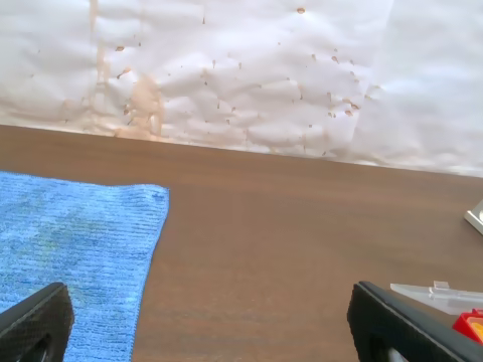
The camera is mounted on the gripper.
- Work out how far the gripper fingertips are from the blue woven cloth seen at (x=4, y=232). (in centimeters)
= 33.5
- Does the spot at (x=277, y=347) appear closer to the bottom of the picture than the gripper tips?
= yes
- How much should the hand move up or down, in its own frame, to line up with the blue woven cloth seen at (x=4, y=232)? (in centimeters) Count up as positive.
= -13.2
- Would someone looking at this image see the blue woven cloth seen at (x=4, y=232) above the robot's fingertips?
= yes
